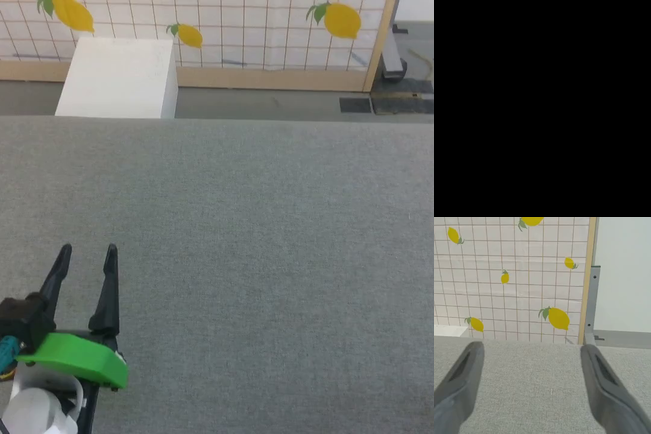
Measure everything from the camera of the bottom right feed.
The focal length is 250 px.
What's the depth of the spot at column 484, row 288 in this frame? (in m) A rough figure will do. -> 0.92
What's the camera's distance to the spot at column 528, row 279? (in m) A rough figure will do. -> 0.89
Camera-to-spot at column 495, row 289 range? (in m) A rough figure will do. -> 0.91
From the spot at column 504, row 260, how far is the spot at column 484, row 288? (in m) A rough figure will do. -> 0.13
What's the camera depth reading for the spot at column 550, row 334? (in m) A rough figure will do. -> 0.97
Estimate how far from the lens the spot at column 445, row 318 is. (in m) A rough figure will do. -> 0.99
